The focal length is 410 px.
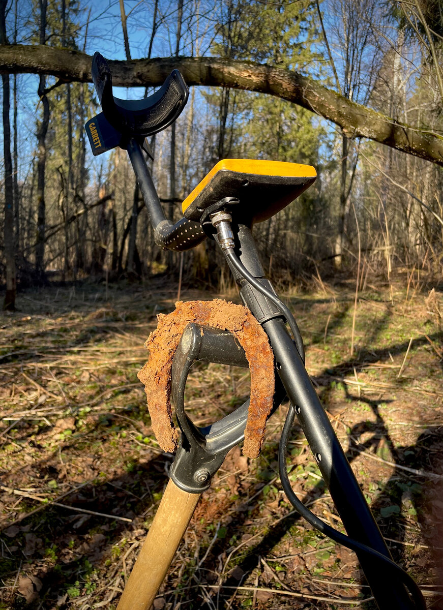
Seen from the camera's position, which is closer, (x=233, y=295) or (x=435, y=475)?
(x=435, y=475)

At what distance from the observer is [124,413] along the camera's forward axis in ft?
8.22

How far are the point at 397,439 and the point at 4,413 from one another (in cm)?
214

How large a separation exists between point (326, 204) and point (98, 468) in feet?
29.4

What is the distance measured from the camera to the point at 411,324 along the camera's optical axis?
3502 millimetres

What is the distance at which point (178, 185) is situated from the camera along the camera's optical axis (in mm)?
12977

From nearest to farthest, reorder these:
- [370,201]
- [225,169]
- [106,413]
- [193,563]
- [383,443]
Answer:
[225,169] → [193,563] → [383,443] → [106,413] → [370,201]

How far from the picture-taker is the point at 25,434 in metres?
2.21

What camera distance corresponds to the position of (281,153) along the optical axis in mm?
9555

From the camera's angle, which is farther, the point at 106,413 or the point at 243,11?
the point at 243,11

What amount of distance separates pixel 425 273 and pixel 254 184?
4.35m

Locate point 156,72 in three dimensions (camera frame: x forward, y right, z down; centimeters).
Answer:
(334, -53, -188)

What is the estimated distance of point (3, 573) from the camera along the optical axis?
1.48 meters

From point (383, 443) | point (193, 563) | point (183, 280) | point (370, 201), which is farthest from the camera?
point (370, 201)

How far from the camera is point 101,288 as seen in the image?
6.40 metres

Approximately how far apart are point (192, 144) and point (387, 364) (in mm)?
11058

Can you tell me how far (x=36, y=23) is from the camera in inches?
212

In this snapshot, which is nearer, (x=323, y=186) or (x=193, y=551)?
(x=193, y=551)

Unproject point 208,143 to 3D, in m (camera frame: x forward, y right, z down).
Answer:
(6.64, -0.20, -2.60)

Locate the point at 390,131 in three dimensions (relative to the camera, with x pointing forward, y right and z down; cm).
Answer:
(331, 135, -139)

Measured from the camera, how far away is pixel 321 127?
32.6 ft

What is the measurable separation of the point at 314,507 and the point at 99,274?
7.19 metres

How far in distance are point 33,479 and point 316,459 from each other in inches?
66.7
